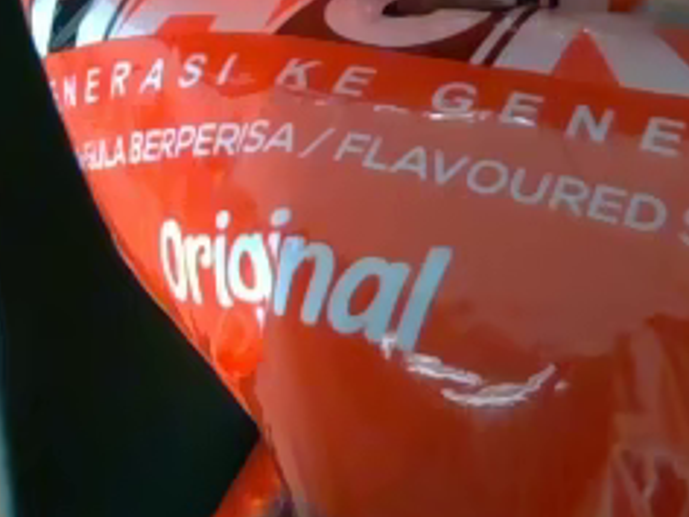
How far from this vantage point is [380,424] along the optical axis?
0.232 feet

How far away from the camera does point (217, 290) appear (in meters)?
0.084

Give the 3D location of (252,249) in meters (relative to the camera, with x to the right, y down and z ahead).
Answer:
(-0.008, -0.001, 0.082)

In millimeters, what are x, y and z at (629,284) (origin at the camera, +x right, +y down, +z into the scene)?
(22, 2, 74)

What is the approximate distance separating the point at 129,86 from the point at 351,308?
0.129ft

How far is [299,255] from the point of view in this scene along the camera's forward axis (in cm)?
7.9

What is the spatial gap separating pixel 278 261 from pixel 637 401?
3.1 cm

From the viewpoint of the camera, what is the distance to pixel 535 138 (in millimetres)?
80

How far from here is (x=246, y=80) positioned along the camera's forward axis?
92mm

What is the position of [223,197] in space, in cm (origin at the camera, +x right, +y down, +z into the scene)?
(-1.1, -0.6, 8.6)

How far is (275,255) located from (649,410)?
0.105 feet

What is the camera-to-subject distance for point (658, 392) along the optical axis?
0.234 feet

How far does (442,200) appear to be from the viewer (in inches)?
3.10

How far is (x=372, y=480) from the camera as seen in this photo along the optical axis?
69mm

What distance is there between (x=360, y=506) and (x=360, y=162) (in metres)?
0.029

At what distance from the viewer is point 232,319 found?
81 millimetres
